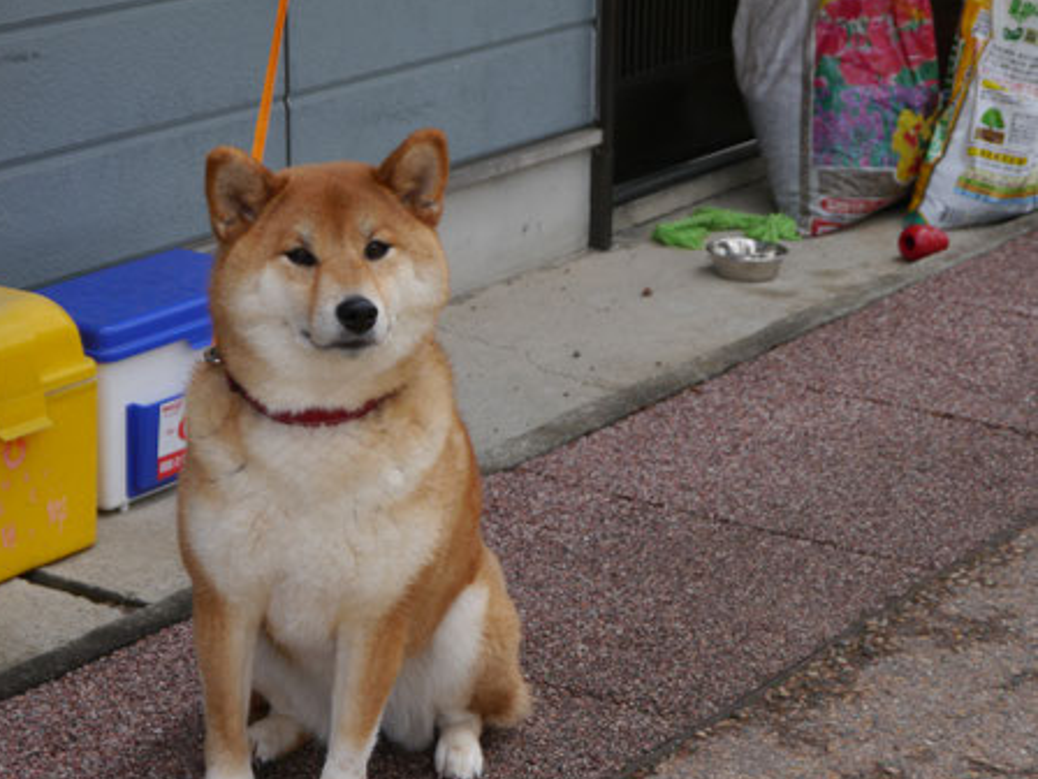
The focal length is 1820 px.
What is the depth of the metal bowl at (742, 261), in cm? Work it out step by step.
Edge pixels: (705, 249), (781, 265)
Actual size: about 25.2 cm
Apparent size = sqrt((781 - 705)^2 + (265 - 249)^2) = 78 px
Distance from the camera = focal length * actual size / apparent size = 1820 * 25.2 / 78 = 588.0 cm
